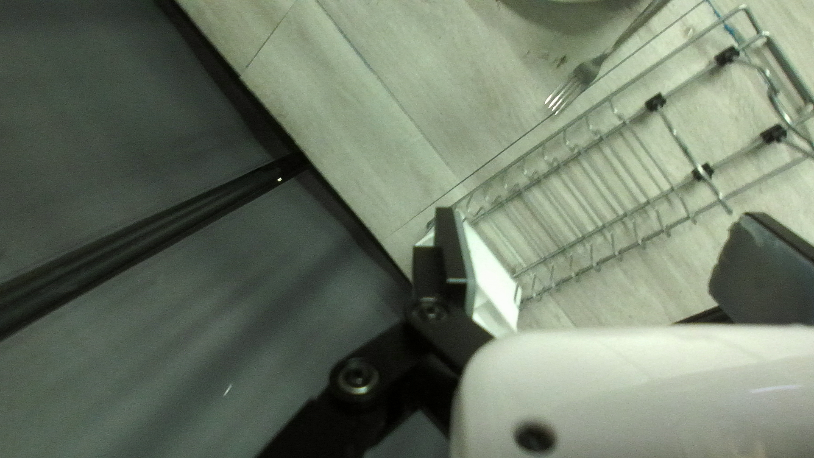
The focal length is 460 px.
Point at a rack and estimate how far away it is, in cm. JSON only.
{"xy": [620, 178], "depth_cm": 51.8}
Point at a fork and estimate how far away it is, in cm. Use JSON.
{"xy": [583, 75], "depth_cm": 49.2}
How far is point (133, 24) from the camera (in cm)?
62.9
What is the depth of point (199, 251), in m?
0.534
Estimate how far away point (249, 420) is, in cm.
45.6
